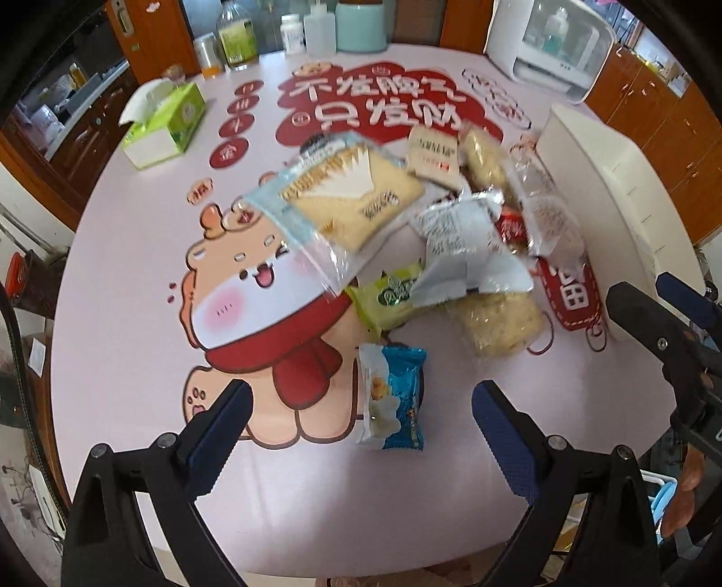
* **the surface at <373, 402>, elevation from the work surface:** 2.1 cm
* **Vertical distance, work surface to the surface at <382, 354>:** 1.5 cm
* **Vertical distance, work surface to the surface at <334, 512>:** 0.0 cm
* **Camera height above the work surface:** 21.9 cm
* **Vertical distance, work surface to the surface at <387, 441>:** 1.7 cm
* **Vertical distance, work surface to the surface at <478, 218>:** 6.9 cm
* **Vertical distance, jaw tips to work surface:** 8.4 cm
